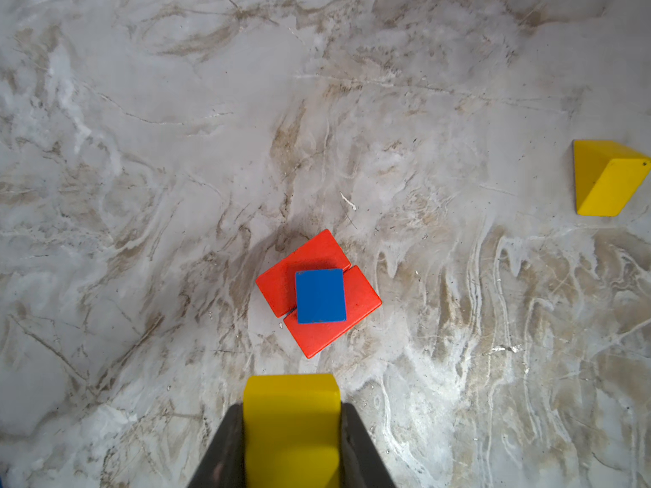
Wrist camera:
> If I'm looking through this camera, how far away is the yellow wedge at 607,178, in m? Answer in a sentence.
Relative to the camera, the yellow wedge at 607,178 sits at a depth of 0.233 m.
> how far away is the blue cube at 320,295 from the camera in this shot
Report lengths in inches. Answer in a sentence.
Relative to the camera, the blue cube at 320,295 sits at a depth of 6.8 in.
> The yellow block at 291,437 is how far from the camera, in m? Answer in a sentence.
The yellow block at 291,437 has a depth from the camera of 0.082 m.
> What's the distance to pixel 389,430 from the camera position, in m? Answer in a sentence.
Pixel 389,430 has a depth from the camera of 0.218 m.
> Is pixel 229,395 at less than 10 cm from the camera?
no
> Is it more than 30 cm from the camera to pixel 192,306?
no
